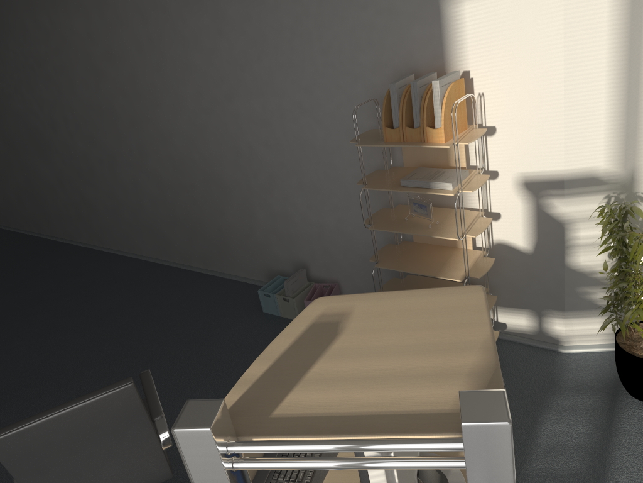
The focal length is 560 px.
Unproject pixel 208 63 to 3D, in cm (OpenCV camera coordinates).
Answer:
(-80, -127, 397)

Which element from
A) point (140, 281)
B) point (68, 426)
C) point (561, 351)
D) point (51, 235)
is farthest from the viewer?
point (51, 235)

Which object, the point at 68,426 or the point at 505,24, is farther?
the point at 505,24

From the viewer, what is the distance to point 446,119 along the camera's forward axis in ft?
8.86

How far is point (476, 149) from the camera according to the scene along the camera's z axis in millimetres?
3052

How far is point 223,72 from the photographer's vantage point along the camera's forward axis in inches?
154

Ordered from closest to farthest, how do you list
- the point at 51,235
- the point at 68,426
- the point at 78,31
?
the point at 68,426, the point at 78,31, the point at 51,235

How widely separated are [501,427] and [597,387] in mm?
2521

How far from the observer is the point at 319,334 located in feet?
4.11

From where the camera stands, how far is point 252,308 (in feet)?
14.4

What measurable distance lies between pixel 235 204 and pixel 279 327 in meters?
1.09

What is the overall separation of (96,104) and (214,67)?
1666 mm

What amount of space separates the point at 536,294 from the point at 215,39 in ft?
8.77

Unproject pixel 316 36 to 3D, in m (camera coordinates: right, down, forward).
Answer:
(-0.03, -1.23, 3.34)

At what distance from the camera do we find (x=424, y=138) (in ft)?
9.15

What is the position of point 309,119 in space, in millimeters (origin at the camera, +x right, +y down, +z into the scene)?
(-80, -801, 3654)

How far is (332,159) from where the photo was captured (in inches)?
145

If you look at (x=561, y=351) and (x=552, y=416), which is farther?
(x=561, y=351)

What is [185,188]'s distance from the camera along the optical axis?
15.7ft

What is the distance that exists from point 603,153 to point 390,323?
80.9 inches

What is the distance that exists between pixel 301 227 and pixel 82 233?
11.0ft

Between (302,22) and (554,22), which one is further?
(302,22)

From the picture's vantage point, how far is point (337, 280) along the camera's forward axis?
4.18m
